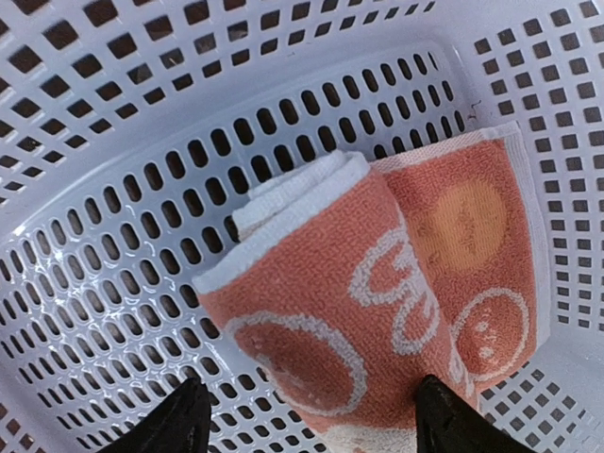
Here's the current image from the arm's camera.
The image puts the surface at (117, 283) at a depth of 116 millimeters.
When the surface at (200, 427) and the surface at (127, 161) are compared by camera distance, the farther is the surface at (127, 161).
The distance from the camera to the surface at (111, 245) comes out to 115 millimeters.
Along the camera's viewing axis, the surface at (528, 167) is 124 millimeters out.
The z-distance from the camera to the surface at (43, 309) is 109 millimeters.
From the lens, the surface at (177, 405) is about 73 millimeters away.
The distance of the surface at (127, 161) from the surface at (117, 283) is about 50 millimeters.
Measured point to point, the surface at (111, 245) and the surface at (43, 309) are 51 millimeters apart.
